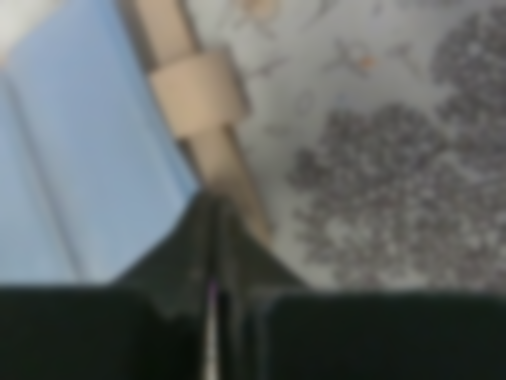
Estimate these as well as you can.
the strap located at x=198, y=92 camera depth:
14.4 cm.
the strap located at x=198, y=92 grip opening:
2.4 cm.
